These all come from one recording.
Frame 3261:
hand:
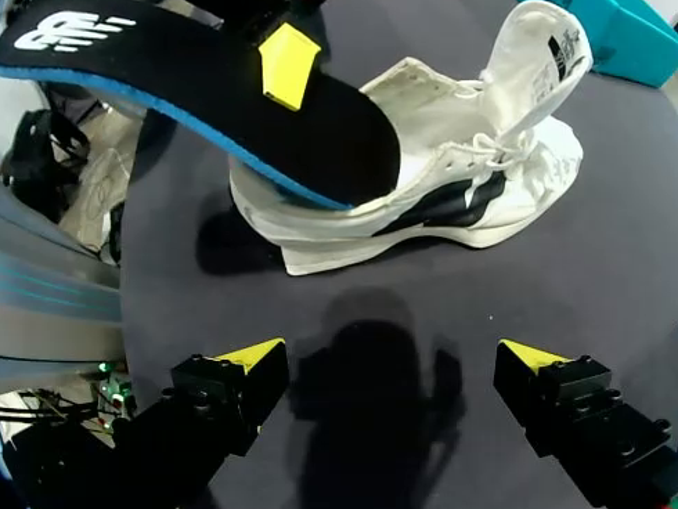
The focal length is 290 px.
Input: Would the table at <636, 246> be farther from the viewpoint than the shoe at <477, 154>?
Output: yes
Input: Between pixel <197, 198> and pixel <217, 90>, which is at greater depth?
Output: pixel <197, 198>
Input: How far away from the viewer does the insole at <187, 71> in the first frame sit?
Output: 8.1 cm
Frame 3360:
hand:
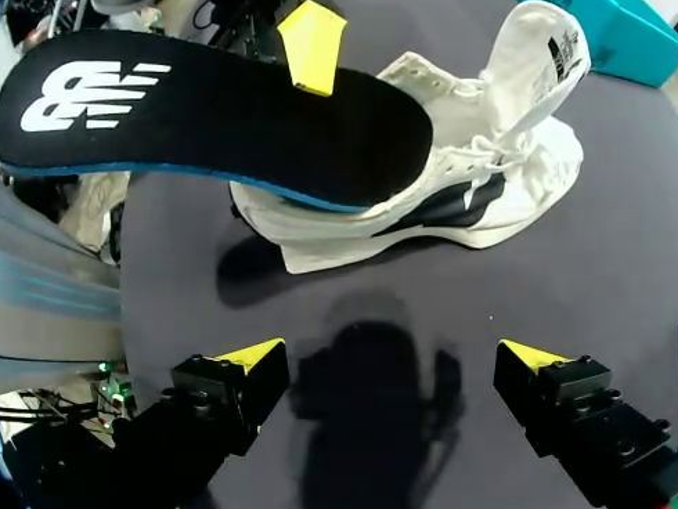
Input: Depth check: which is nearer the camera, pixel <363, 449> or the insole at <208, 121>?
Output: the insole at <208, 121>
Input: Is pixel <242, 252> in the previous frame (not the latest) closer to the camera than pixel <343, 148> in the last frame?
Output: no
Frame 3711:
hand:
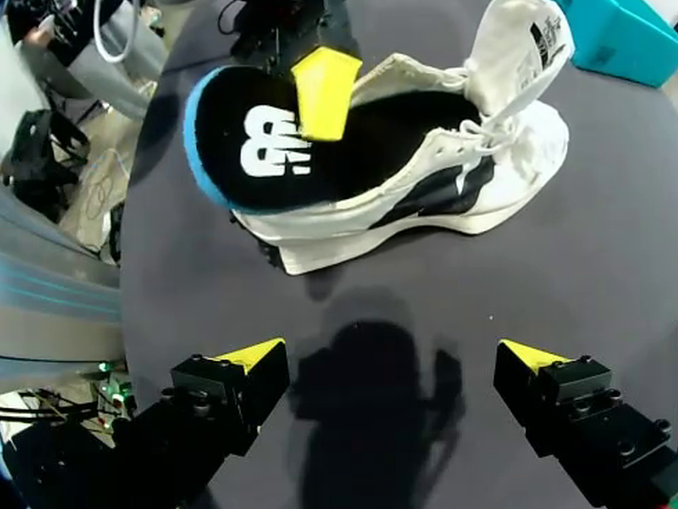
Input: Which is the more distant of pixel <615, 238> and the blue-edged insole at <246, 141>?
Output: pixel <615, 238>
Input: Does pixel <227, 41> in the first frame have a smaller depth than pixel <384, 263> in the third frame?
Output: yes
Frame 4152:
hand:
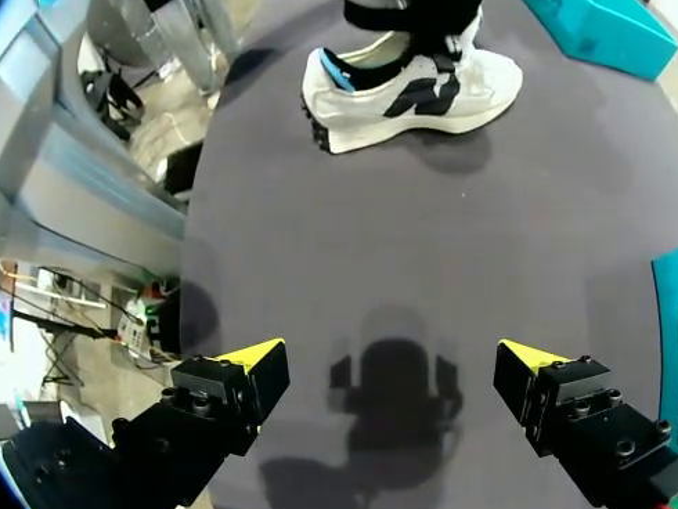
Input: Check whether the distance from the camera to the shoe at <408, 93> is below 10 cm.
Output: no
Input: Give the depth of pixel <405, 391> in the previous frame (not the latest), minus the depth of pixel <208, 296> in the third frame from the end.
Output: -3.8 cm
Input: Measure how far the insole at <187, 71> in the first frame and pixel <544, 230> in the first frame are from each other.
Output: 28.6 cm
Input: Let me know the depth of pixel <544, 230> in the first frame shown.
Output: 21.9 cm
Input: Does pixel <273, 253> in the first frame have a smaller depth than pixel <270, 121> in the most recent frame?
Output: yes
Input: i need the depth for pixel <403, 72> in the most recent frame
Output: 24.2 cm
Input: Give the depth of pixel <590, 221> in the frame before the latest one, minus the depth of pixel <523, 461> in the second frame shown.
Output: 3.9 cm
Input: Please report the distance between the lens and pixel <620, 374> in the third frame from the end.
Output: 17.2 cm
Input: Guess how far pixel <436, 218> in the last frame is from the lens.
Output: 30.4 cm
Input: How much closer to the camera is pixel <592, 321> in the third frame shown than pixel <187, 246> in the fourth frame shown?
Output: 17.0 cm
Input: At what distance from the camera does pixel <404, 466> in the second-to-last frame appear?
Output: 19.1 cm
